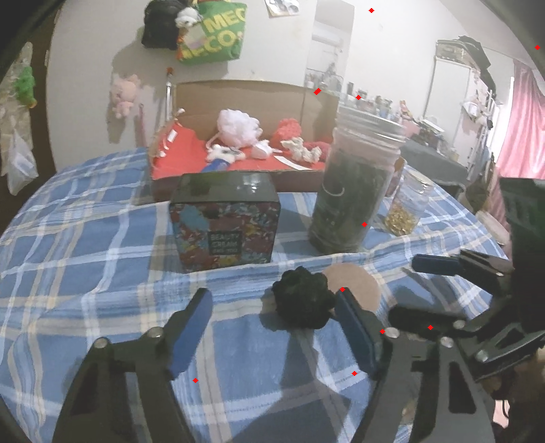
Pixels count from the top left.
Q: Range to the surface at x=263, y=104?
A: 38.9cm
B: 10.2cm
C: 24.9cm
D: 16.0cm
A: A
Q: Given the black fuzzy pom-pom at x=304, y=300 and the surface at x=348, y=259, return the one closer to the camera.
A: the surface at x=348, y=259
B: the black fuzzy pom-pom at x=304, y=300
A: B
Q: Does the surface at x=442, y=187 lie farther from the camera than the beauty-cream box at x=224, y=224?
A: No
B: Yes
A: B
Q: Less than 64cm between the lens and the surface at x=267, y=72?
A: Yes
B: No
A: B
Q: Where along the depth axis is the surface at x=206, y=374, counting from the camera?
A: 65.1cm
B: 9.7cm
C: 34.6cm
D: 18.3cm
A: B
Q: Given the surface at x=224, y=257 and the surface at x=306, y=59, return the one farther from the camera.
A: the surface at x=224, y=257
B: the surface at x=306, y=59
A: B
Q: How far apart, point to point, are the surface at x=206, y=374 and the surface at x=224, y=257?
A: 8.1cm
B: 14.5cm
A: A
